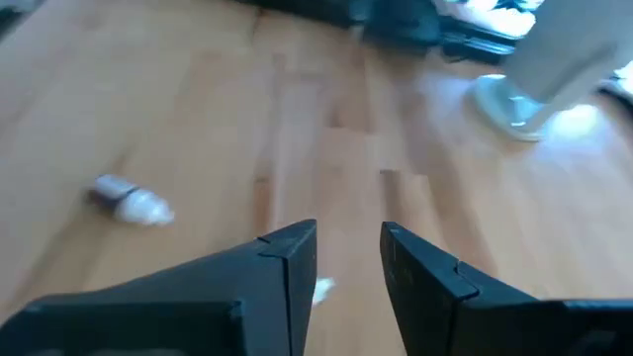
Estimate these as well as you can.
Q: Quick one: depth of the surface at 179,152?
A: Approximately 23.7 cm.
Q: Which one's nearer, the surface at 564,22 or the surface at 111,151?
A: I'd say the surface at 111,151.
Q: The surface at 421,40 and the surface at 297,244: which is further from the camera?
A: Farther: the surface at 421,40
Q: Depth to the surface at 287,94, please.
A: Estimated at 30.5 cm.
